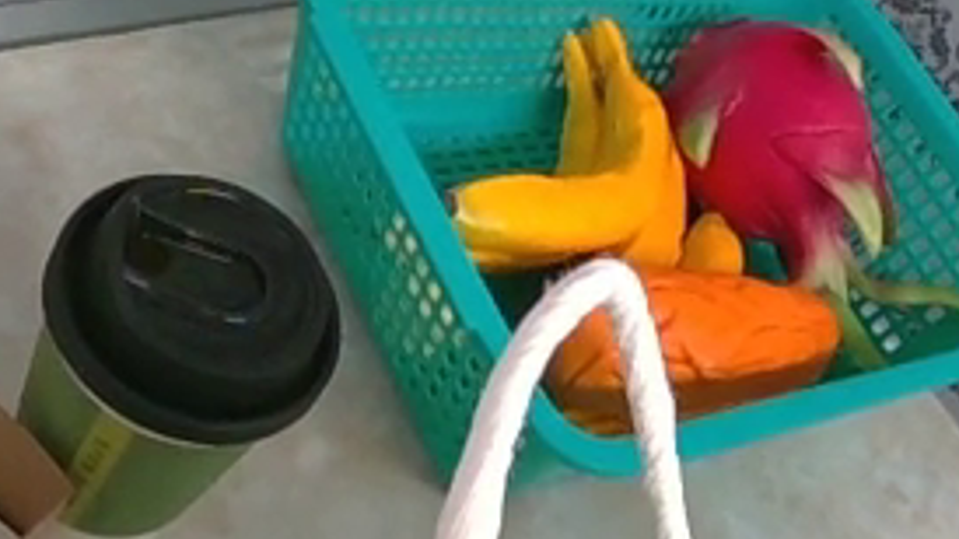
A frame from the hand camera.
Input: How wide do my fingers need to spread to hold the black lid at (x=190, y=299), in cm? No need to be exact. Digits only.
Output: 9
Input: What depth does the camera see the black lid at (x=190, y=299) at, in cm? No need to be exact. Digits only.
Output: 39
